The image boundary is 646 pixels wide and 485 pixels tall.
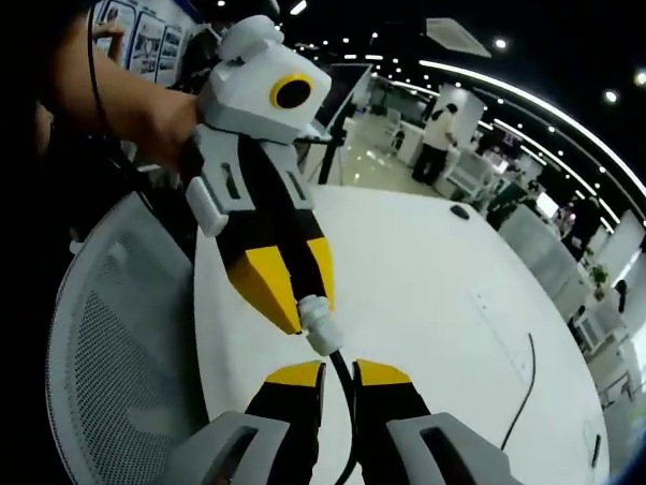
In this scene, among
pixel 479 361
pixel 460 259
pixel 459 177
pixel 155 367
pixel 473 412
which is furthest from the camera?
pixel 459 177

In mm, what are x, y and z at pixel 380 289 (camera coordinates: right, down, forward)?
(108, 88, 414)

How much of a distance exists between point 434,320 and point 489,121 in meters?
6.727

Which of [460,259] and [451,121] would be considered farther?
[451,121]

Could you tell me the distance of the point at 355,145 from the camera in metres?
4.036

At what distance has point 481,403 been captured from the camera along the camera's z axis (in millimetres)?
251

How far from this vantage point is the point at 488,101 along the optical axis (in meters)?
3.718

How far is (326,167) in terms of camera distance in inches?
31.41

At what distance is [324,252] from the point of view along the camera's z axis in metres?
0.138

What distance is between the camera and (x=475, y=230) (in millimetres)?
801

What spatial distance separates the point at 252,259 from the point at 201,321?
0.244m

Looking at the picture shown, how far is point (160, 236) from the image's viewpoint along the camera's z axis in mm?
280

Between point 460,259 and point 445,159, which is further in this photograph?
point 445,159

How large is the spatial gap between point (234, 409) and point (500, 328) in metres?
0.580

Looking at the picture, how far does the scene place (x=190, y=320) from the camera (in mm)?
284

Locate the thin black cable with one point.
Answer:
[349, 405]

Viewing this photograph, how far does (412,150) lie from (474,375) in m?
4.056

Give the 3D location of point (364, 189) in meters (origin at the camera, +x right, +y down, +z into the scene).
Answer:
(0.137, -0.178, 0.738)
